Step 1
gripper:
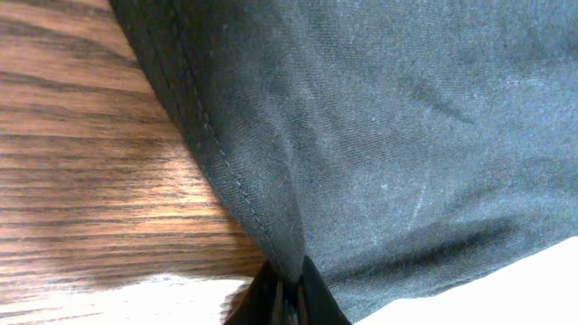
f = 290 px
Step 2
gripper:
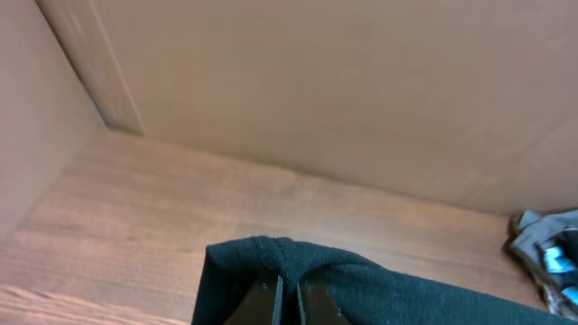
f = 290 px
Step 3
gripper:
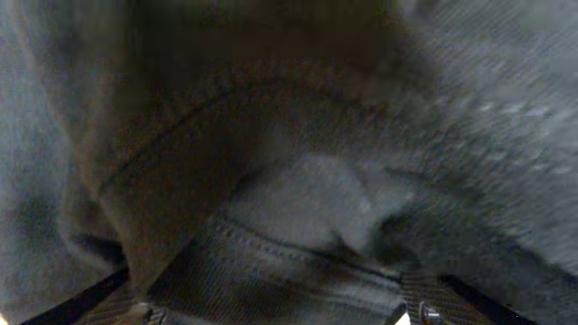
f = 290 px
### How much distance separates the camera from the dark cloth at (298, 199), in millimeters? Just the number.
87

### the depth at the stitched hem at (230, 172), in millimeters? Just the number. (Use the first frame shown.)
75

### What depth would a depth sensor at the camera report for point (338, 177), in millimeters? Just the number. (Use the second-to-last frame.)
729

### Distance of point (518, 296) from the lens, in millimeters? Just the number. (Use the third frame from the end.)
153

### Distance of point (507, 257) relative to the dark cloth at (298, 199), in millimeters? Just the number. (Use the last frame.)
62

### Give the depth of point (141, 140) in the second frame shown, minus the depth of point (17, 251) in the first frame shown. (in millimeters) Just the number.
646

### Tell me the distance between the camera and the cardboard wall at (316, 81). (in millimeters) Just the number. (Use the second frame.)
515

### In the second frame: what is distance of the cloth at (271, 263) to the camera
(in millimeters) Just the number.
86

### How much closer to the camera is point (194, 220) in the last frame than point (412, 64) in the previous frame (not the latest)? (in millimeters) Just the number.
378

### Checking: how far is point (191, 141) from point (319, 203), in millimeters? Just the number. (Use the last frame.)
40

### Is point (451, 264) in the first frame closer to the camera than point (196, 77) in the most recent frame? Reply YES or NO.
NO

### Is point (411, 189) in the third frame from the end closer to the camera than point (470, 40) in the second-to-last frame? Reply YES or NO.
YES

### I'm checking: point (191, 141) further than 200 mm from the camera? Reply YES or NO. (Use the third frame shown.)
NO

